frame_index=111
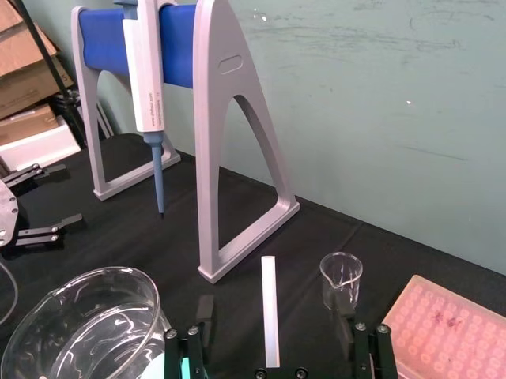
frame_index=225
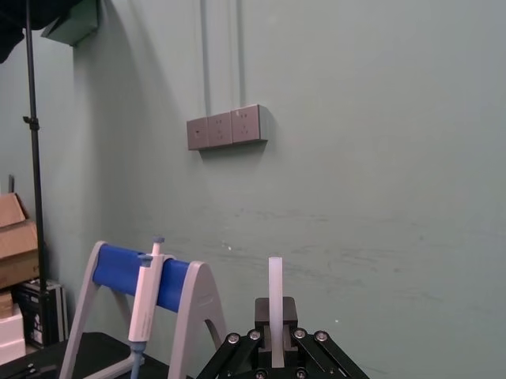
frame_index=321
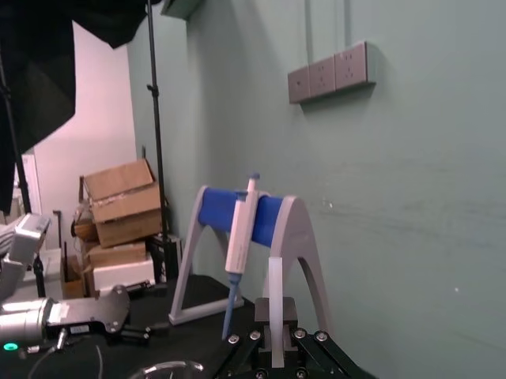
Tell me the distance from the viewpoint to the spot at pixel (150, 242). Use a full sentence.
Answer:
The camera depth at the spot at pixel (150, 242) is 183.1 cm.
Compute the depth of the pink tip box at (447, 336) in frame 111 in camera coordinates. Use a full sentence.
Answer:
The pink tip box at (447, 336) in frame 111 has a depth from the camera of 22.8 cm.
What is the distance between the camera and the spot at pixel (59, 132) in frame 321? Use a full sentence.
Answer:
The estimated depth of the spot at pixel (59, 132) in frame 321 from the camera is 223.1 cm.
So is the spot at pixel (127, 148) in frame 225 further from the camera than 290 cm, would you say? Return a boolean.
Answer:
False
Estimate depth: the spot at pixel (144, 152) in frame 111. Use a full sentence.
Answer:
Measured from the camera, the spot at pixel (144, 152) in frame 111 is 65.0 cm away.
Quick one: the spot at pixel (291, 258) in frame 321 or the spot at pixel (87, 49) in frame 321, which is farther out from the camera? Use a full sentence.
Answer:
Checking the spot at pixel (87, 49) in frame 321 against the spot at pixel (291, 258) in frame 321, the farther from the camera turns out to be the spot at pixel (87, 49) in frame 321.
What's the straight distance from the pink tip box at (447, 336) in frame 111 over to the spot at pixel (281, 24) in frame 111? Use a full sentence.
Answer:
Between the pink tip box at (447, 336) in frame 111 and the spot at pixel (281, 24) in frame 111, the distance is 60.6 cm.
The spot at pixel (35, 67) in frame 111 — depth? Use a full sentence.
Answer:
Relative to the camera, the spot at pixel (35, 67) in frame 111 sits at a depth of 138.7 cm.
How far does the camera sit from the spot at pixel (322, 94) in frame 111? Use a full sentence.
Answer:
The depth of the spot at pixel (322, 94) in frame 111 is 64.8 cm.
